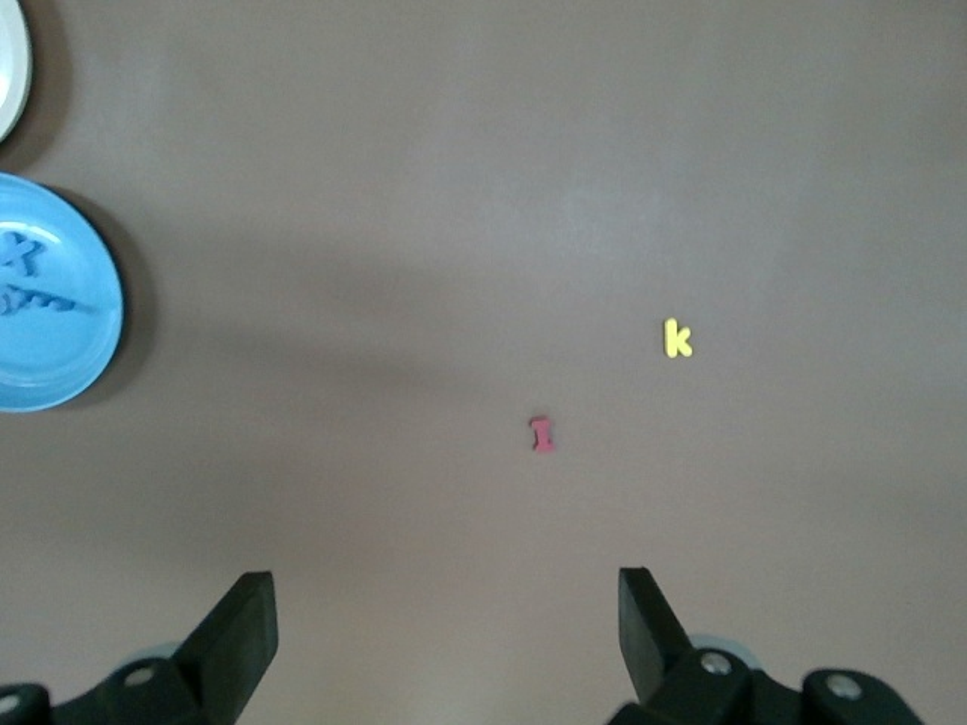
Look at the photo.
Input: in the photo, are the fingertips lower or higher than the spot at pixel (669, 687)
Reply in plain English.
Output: The fingertips are higher in the photo.
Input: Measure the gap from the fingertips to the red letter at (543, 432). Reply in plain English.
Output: Straight-line range from the fingertips to the red letter at (543, 432): 0.38m.
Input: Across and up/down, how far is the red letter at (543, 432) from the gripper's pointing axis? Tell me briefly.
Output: Go 0.07m to the right and 0.04m down.
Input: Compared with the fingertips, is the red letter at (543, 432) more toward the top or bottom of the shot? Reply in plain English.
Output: The red letter at (543, 432) is nearer the top of the shot than the fingertips.
